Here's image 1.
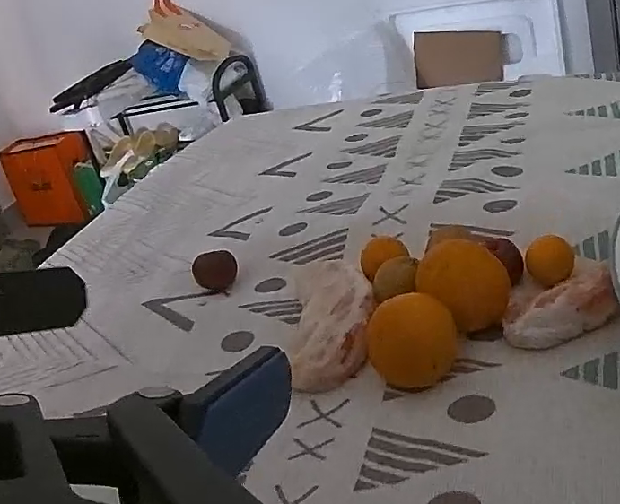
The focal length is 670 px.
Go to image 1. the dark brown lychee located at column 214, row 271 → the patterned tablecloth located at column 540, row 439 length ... 21.0 centimetres
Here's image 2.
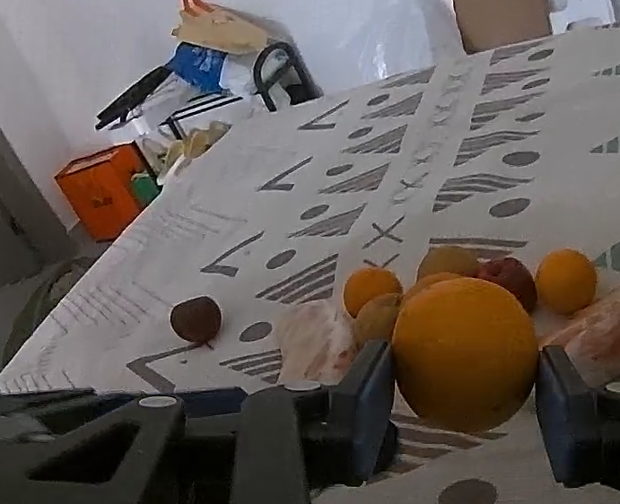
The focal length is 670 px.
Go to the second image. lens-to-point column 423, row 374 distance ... 12.5 centimetres
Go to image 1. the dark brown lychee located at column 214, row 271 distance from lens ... 37.6 centimetres
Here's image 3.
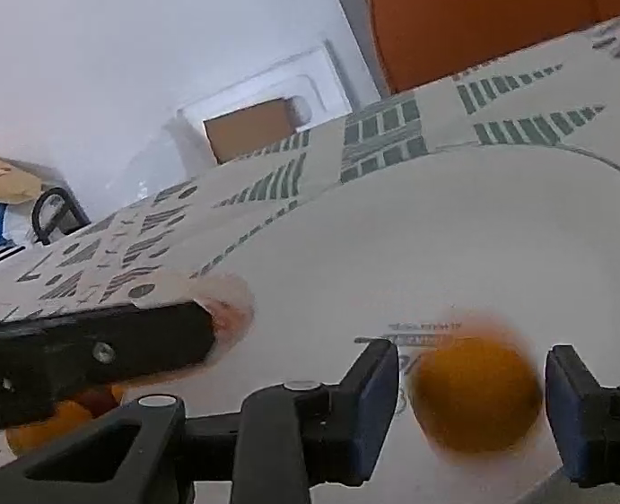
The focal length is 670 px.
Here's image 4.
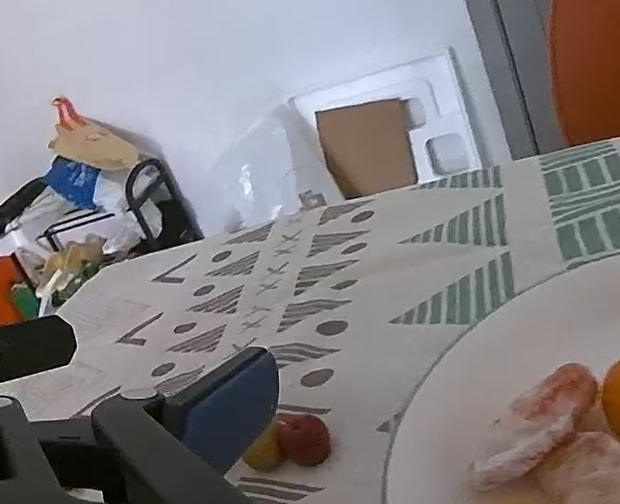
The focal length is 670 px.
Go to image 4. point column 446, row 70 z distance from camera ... 161.1 centimetres
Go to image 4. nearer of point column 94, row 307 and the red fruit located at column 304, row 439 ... The red fruit located at column 304, row 439
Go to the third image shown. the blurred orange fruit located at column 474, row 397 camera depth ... 12.3 centimetres
